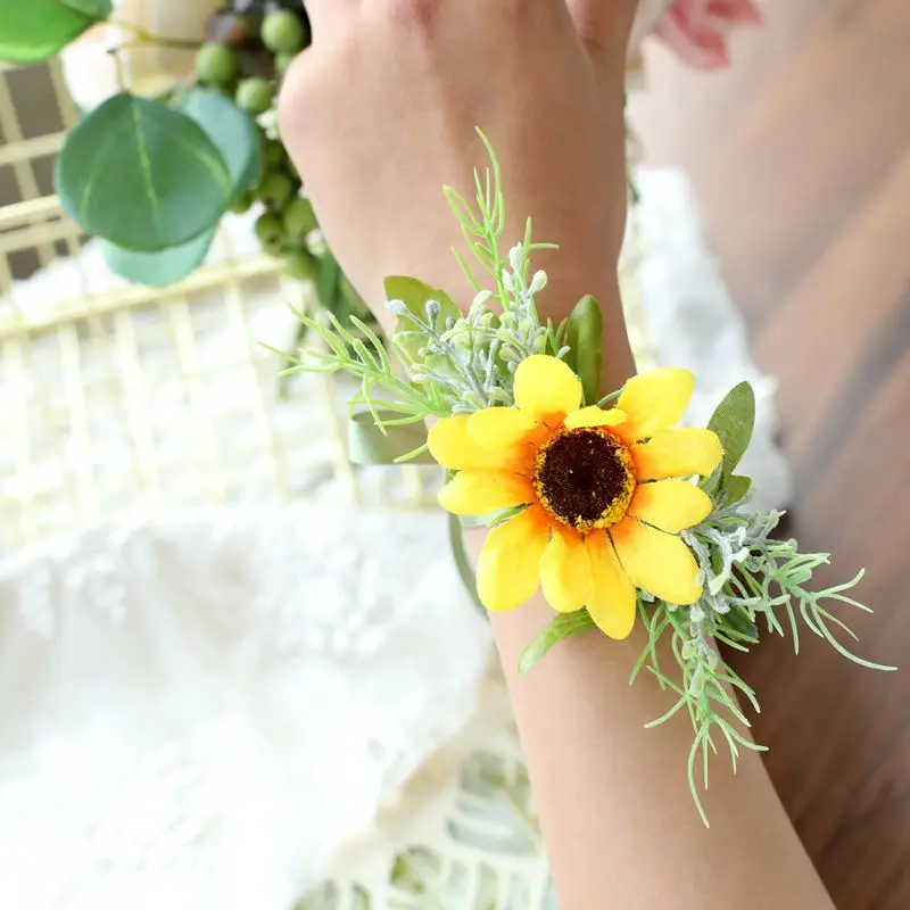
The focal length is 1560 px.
Question: I'm wondering whether the artificial sunflower at (581, 491) is less wide than 3.4 centimetres. Write 1 for yes and 0 for no.
Answer: 0

Question: If you measured the yellow petal at (610, 589) with a tape, what would you get along its longest side? Roughly is fine. Spell it out.
Answer: Three centimetres.

Question: To grasp the yellow petal at (610, 589), what opening width is needed? Roughly is fine. Spell it out.
Answer: One centimetre.

